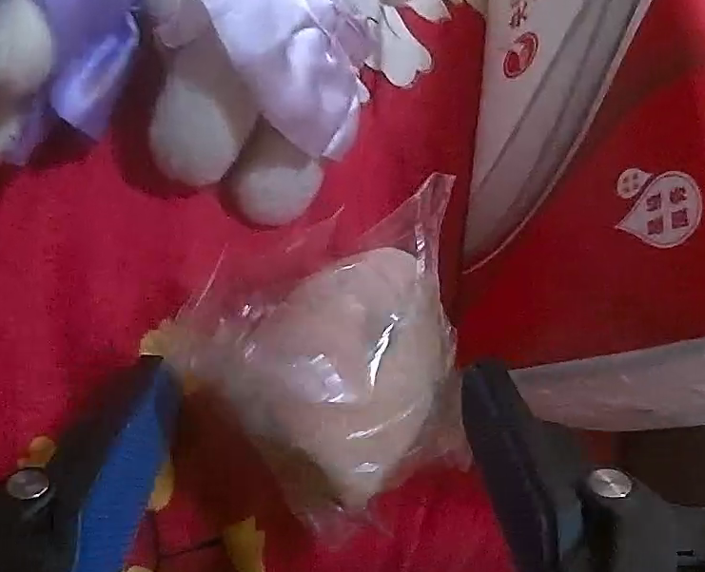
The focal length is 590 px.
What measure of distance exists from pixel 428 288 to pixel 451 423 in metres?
0.03

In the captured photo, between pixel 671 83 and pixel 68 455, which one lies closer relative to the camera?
pixel 68 455

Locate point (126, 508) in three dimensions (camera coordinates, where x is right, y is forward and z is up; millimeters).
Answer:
(-35, 84, -36)

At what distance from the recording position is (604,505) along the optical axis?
0.241 feet

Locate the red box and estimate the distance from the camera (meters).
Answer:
(623,134), 0.118 meters

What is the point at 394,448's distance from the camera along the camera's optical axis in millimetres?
106

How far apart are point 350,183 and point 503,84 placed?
0.06 m

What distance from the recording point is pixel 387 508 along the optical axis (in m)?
0.15

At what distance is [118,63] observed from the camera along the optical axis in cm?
11.0

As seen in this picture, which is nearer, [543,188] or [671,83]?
[671,83]

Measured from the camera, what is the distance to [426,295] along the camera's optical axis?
11.6 centimetres

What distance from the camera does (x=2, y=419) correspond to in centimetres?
10.8

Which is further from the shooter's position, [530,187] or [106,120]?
[530,187]

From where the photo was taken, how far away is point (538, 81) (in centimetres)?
15.1

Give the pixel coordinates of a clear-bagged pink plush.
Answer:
[357, 383]

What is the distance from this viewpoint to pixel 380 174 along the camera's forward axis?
16.0 cm

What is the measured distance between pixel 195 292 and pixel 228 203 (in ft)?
0.08

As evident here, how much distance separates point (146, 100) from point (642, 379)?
0.13 meters

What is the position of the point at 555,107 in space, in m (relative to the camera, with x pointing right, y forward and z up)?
(0.053, 0.141, 0.045)
